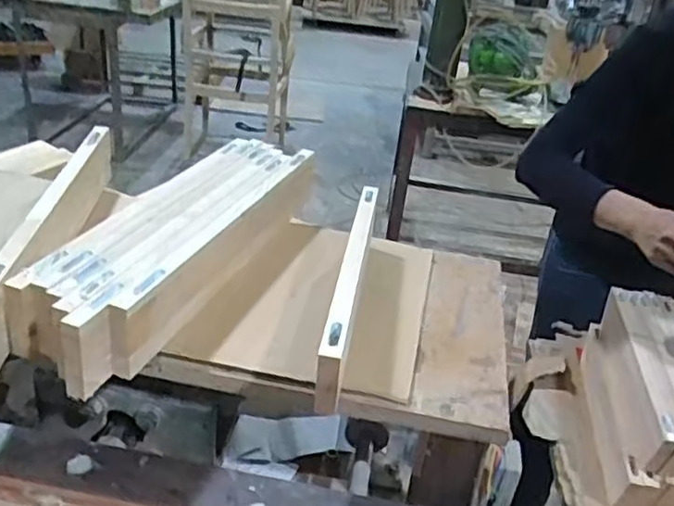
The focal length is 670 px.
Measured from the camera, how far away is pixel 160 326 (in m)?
0.633

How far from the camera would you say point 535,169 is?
1041 mm

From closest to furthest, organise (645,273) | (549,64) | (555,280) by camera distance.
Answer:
1. (645,273)
2. (555,280)
3. (549,64)

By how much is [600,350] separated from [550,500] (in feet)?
2.606

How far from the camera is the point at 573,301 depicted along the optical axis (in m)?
1.442

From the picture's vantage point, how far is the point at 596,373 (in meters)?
1.063

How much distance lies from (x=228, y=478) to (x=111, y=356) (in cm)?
15.3

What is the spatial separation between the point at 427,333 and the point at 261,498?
0.259 meters

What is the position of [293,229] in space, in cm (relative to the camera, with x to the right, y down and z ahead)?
(-6.0, -3.2, 91.9)

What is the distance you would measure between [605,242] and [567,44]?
54.82 inches

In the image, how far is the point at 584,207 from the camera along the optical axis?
1108mm

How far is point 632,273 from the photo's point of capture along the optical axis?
1236mm

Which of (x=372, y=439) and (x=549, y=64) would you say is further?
(x=549, y=64)

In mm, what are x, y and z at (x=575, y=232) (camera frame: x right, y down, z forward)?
(424, -37, 1198)

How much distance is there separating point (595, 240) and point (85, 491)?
941mm

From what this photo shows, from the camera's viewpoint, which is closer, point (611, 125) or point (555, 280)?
point (611, 125)

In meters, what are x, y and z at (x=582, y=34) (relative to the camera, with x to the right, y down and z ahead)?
(0.868, -0.770, 2.379)

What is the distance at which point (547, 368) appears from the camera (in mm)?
1172

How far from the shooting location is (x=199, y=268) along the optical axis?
2.288ft

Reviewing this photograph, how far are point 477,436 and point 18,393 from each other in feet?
1.923

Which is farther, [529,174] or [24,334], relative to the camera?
[529,174]

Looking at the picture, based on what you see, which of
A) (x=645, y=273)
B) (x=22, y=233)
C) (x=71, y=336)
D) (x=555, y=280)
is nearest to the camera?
(x=71, y=336)

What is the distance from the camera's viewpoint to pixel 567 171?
3.403ft
